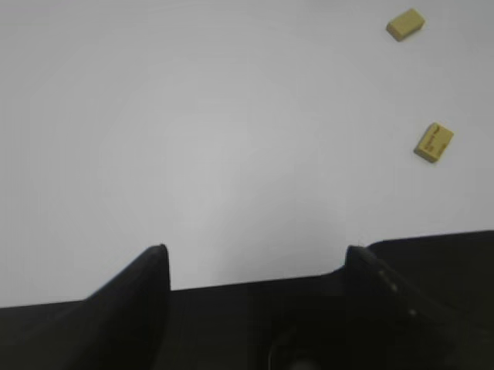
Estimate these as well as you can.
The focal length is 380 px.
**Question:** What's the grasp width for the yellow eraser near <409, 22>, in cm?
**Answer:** Around 2.2 centimetres across.

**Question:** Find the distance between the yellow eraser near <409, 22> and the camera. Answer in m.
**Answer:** Maybe 0.384 metres.

